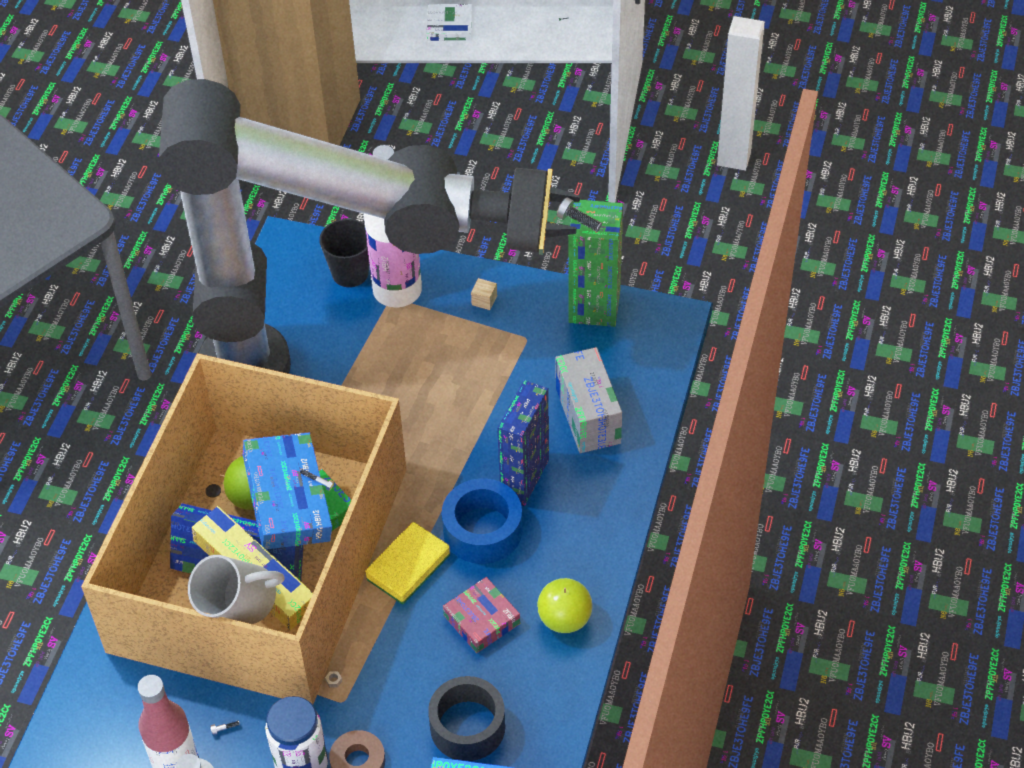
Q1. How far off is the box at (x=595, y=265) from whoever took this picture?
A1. Estimated at 2.94 m.

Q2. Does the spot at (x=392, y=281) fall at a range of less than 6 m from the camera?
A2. Yes

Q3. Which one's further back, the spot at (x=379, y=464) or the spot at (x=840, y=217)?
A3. The spot at (x=840, y=217) is further.

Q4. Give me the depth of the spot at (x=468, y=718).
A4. 2.64 m, roughly.

